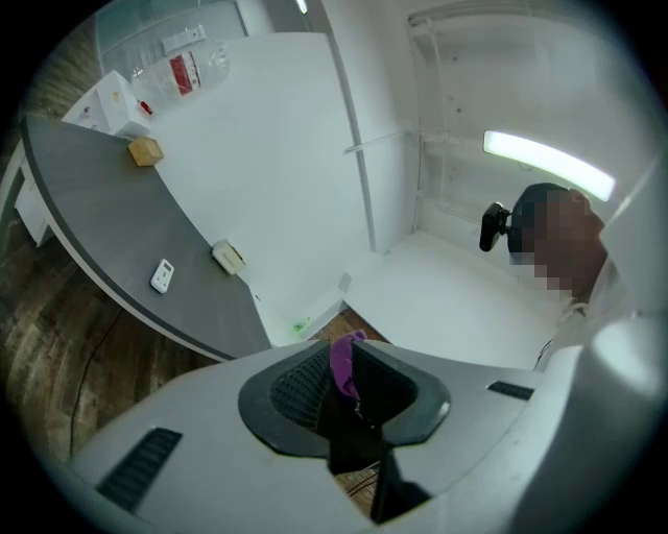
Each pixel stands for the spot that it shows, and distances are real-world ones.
I want to know how far the point at (325,253) is from the point at (391,175). Reply in plain English.
=> They're about 1.12 m apart.
I want to know how far the point at (391,163) is from the point at (425,269). Reply in plain English.
=> They're about 1.34 m apart.
I want to know how far the point at (398,352) is from the point at (435,239). Reply in plain English.
=> They're about 2.64 m apart.
